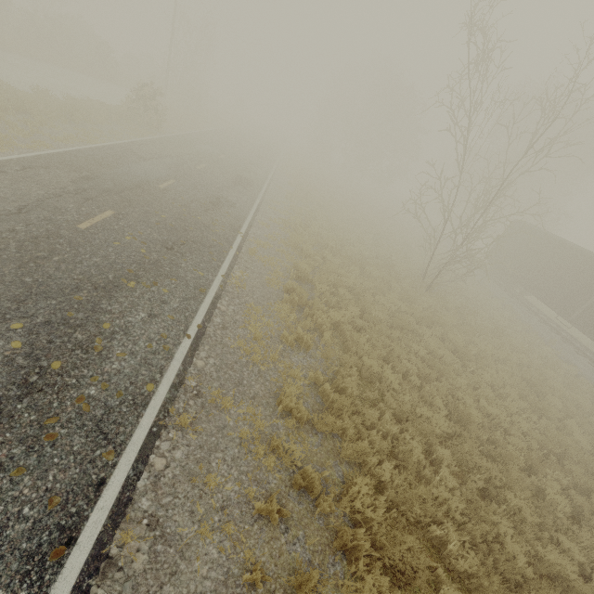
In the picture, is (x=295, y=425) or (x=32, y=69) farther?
(x=32, y=69)

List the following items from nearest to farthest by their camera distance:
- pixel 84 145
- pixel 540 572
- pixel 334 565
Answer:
pixel 334 565 < pixel 540 572 < pixel 84 145

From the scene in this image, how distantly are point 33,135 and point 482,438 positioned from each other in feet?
60.8

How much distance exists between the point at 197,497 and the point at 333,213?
67.0 feet

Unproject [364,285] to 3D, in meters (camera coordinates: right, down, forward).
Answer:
(2.94, -0.51, 12.99)

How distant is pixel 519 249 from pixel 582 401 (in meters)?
14.4

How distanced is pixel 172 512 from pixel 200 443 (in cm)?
101

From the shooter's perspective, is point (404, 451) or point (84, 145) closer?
point (404, 451)

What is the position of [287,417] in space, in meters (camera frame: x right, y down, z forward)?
(-0.19, 2.39, 5.90)

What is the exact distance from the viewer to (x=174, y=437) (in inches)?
179

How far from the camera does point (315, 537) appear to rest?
173 inches

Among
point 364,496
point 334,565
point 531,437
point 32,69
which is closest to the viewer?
point 334,565

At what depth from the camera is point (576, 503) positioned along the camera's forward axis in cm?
728

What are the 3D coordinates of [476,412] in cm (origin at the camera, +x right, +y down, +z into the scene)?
(501, 322, 829)

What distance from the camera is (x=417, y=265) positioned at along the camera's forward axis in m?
20.3

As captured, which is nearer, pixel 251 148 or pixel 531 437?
pixel 531 437

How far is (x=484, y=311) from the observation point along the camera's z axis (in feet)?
57.9

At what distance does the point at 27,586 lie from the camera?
2.86 meters

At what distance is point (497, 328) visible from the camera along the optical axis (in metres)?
15.5

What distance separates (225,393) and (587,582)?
8162 millimetres

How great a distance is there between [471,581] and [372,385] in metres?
4.00

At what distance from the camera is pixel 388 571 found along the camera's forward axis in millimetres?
4488
